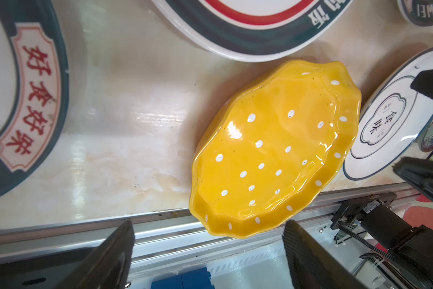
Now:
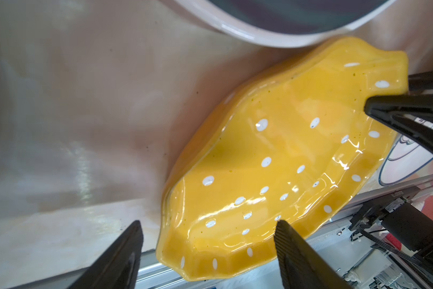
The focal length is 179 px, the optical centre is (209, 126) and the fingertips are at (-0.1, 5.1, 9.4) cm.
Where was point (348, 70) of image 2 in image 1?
[307, 76]
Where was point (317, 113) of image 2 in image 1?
[292, 106]
